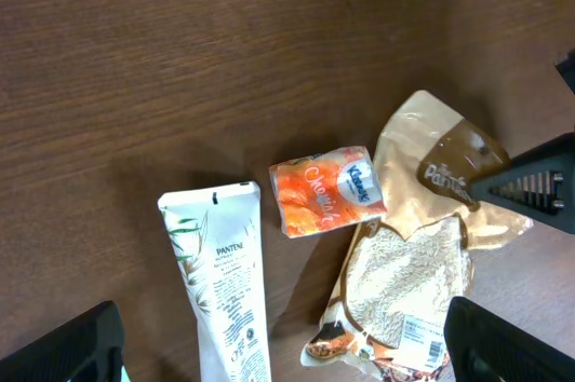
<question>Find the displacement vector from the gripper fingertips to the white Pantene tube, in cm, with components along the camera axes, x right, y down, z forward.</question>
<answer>-4.7, -2.1, 12.8</answer>
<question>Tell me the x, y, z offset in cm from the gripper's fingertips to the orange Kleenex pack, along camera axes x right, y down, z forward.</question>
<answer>2.9, -3.8, 15.2</answer>
